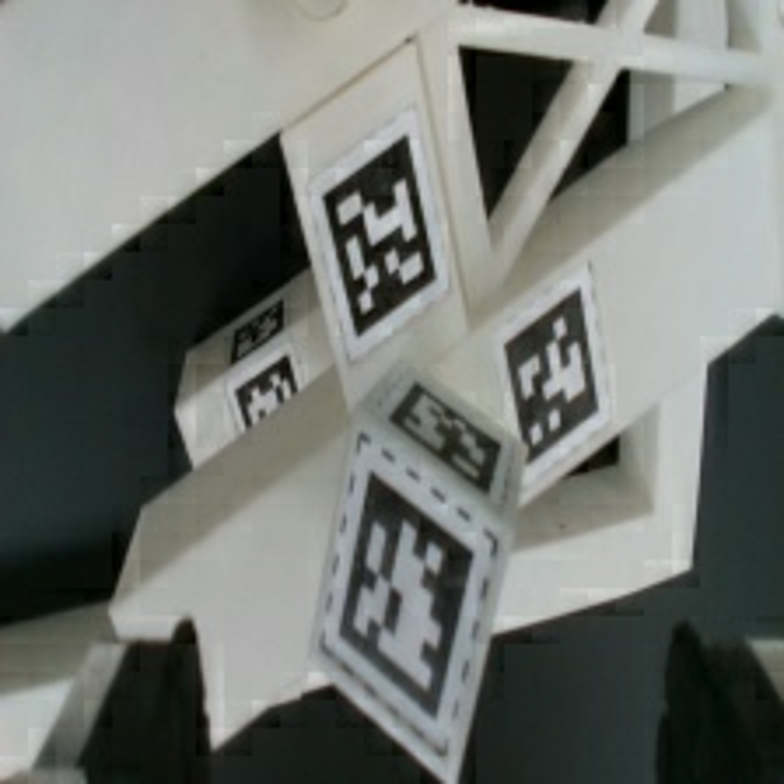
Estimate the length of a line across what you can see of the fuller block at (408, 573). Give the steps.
Physical size ≈ 3.0 cm
Edge pixels: (332, 560), (494, 589)
Size in pixels = √((494 − 332)² + (589 − 560)²) = 165 px
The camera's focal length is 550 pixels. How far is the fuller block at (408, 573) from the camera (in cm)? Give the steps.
Distance = focal length × physical size / size in pixels = 550 × 3.0 / 165 = 10.0 cm
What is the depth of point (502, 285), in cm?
14.0
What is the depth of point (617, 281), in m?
0.137
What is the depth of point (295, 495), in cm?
12.6
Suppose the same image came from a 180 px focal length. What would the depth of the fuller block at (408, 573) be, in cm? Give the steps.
Distance = focal length × physical size / size in pixels = 180 × 3.0 / 165 = 3.3 cm
